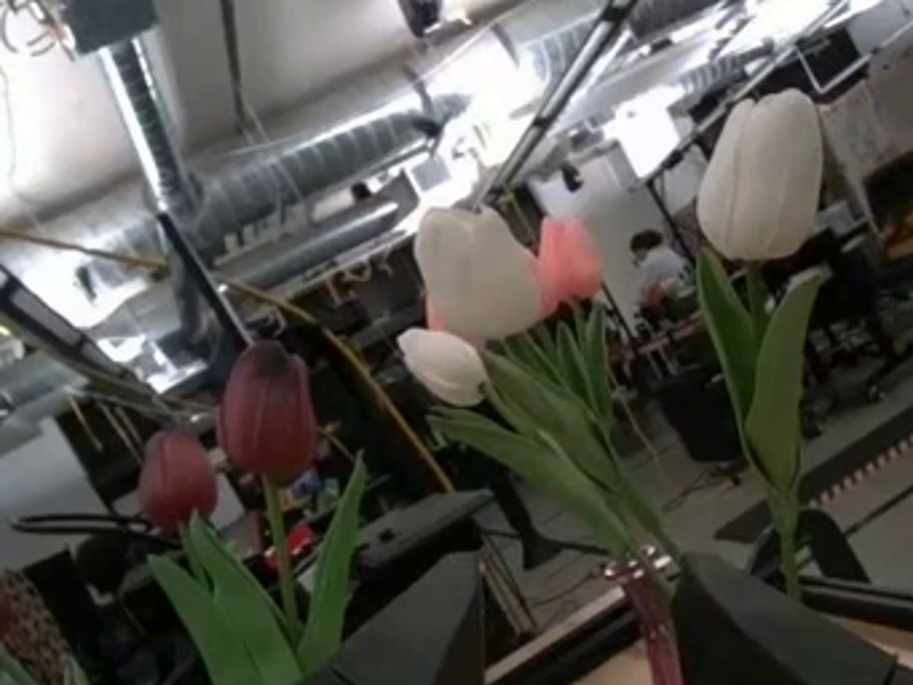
Let me know the length of the dark maroon tulip seen at x=269, y=426. (in mm)
Answer:
46
How far is the dark maroon tulip seen at x=269, y=426 from where the picture was taken? (in mm)
Answer:
296
Would the dark maroon tulip seen at x=269, y=426 go between two walls 10 mm apart? Answer yes or no.
Answer:
No
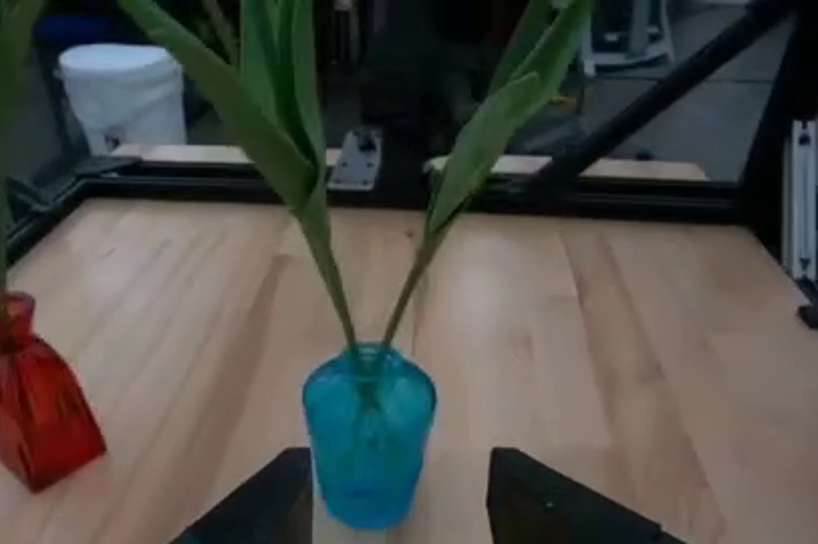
How far is the teal vase seen at x=367, y=391 from where the picture was taken? (in mm)
Answer:
332
Would the teal vase seen at x=367, y=391 go between two walls 120 mm apart? Answer yes or no.
Answer:
Yes
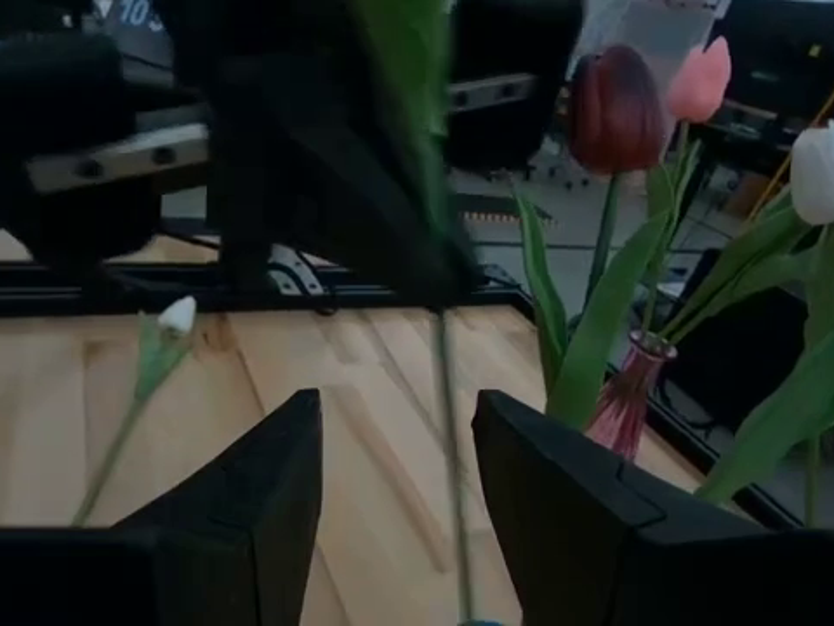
How far is the leaf seen at x=807, y=406 from where the picture was taken? (in mm)
Answer:
186
Would the maroon tulip seen at x=617, y=133 go between two walls 40 mm apart? Answer yes or no.
Answer:
Yes
